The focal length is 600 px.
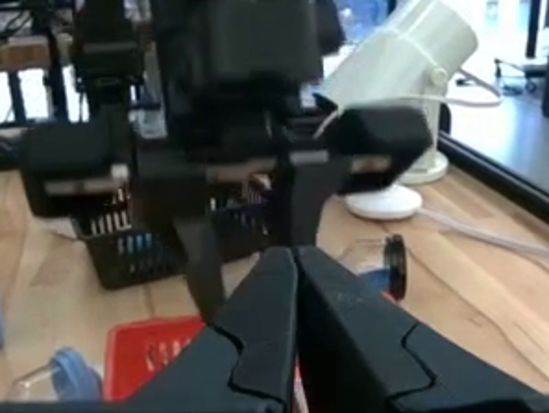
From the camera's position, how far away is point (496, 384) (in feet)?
0.20

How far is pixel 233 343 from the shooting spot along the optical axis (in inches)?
2.76

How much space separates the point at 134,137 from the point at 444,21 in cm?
44.3

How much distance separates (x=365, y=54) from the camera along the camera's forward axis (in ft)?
1.97

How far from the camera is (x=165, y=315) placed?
42.3 cm

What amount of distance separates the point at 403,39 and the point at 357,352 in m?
0.56

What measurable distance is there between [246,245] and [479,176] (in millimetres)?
281

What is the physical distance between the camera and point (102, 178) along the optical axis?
24.5 centimetres

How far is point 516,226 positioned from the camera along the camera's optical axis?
532 millimetres

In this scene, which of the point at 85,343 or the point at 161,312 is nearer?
the point at 85,343

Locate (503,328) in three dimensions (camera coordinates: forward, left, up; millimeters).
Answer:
(402, -148, -79)

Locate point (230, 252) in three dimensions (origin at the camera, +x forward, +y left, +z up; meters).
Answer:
(0.483, 0.036, -0.036)

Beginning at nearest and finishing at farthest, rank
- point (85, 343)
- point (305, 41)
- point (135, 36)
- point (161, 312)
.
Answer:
point (305, 41) → point (85, 343) → point (161, 312) → point (135, 36)

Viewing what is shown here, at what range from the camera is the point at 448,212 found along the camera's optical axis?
0.56 meters

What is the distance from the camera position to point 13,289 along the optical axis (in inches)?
18.01

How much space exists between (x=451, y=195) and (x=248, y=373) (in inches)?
22.16

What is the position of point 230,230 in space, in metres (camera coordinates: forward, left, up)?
(0.474, 0.035, -0.018)

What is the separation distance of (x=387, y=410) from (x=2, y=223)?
0.57 meters

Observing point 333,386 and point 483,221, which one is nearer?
point 333,386

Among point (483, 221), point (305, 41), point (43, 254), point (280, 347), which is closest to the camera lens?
point (280, 347)

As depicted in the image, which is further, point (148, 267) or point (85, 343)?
point (148, 267)

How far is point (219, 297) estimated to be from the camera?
0.835ft

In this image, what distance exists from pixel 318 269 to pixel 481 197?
534 millimetres
